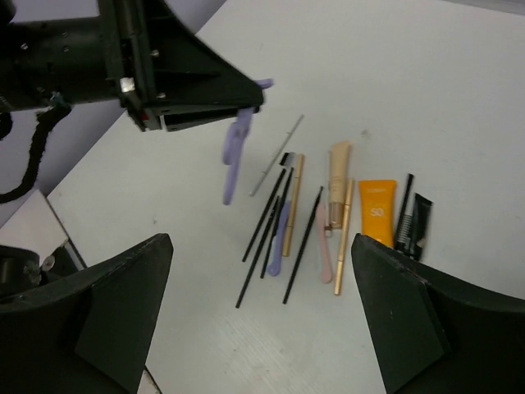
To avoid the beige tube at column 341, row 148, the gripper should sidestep left.
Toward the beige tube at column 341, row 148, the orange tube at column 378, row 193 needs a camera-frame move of 1.3 inches to the left, 2.5 inches up and 2.0 inches forward.
